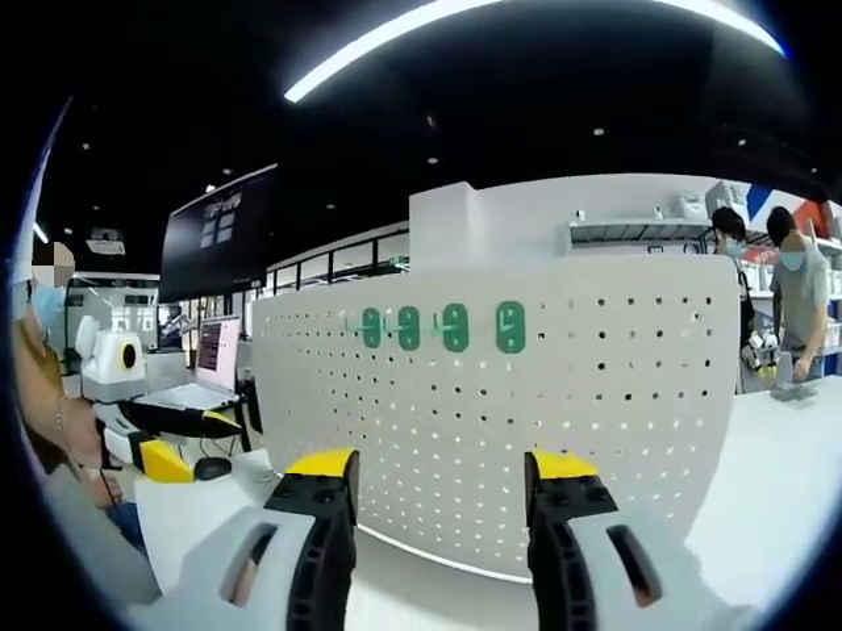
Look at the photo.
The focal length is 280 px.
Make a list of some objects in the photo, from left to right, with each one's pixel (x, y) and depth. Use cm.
- laptop: [213, 387], 67.2 cm
- green plastic hook: [371, 321], 30.6 cm
- green plastic hook: [408, 330], 28.2 cm
- white pegboard: [442, 384], 26.5 cm
- green plastic hook: [454, 329], 25.7 cm
- green plastic hook: [511, 330], 23.2 cm
- metal shelf: [645, 229], 172.7 cm

